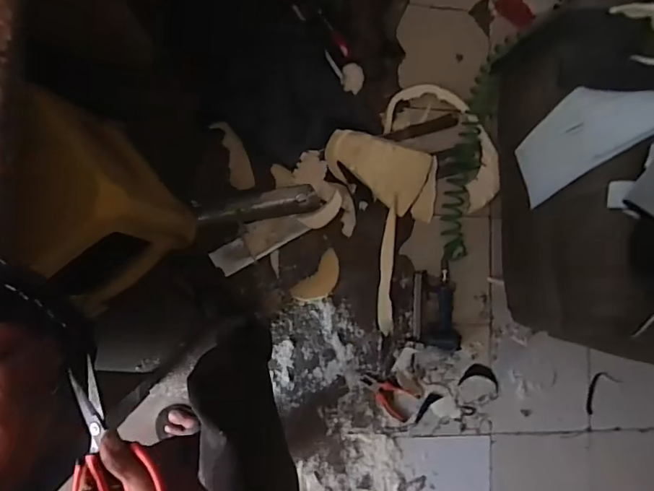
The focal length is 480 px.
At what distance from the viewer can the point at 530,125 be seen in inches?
42.17

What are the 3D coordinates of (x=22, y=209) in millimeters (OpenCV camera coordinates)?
(-358, -43, 561)

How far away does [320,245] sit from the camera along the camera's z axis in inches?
48.59

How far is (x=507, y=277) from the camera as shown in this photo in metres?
1.209

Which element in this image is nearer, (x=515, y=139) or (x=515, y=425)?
(x=515, y=139)

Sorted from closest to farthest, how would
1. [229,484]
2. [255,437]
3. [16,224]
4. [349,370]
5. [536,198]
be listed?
[16,224], [229,484], [255,437], [536,198], [349,370]

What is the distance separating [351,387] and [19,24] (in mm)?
1029

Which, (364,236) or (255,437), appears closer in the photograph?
(255,437)

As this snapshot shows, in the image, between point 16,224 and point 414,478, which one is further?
point 414,478

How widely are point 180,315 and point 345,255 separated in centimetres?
44.0

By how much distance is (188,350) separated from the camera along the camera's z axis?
1179 millimetres

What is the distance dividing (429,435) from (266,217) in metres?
0.711

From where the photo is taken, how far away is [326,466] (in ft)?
4.016

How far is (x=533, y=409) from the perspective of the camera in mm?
1309

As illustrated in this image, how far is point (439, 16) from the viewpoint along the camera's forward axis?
1.312 m

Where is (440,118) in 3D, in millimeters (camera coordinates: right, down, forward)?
(304, -339, 1279)

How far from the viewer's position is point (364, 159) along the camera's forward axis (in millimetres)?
1216

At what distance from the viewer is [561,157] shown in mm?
983

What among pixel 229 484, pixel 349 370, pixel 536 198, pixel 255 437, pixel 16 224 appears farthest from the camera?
pixel 349 370

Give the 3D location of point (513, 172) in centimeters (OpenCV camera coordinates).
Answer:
(44.6, -17.5, 114.2)

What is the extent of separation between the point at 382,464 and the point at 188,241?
2.468 ft

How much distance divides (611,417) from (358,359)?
0.735 m

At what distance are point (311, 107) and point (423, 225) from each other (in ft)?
1.392
